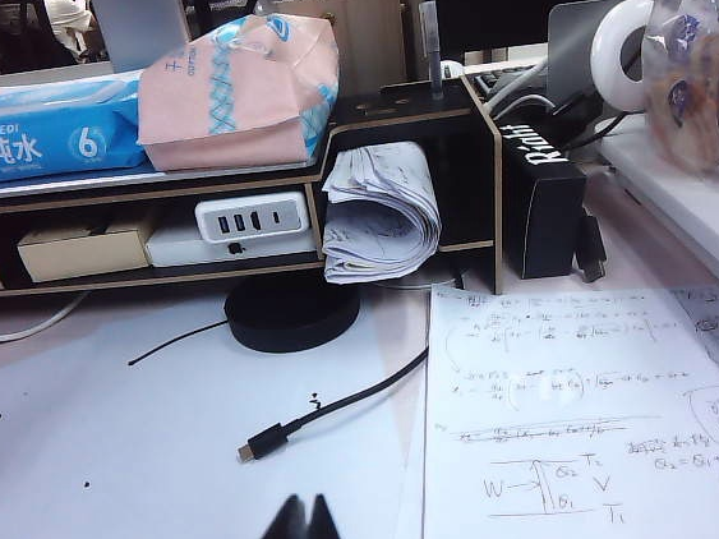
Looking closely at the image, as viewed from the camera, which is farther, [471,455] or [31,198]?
[31,198]

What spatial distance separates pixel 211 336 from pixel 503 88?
409 mm

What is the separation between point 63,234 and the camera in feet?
1.422

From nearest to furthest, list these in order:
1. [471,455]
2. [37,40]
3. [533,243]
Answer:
[471,455], [533,243], [37,40]

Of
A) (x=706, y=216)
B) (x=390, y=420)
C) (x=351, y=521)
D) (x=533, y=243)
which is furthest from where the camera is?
(x=533, y=243)

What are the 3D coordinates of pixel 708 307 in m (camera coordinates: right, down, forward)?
(0.231, 0.025, 0.384)

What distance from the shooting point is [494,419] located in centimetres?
31.7

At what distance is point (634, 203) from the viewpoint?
541 millimetres

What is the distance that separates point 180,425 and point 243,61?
0.764ft

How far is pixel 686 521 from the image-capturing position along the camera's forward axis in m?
0.249

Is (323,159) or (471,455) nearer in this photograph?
(471,455)

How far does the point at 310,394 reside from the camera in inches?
14.04

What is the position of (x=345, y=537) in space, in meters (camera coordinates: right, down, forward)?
(-0.006, 0.122, 0.265)

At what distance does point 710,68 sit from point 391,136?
0.227 meters

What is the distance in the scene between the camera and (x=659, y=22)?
16.59 inches

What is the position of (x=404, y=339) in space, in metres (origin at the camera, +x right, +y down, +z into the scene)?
(0.031, 0.048, 0.395)

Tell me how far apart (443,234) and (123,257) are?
0.781ft

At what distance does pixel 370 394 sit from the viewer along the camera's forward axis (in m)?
0.337

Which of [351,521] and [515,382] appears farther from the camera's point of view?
[515,382]

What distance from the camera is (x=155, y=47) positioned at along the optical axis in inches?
19.70

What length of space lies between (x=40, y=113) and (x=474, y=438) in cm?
35.2

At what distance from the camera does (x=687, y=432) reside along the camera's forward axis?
0.293 m

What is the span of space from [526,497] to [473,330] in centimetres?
13.8
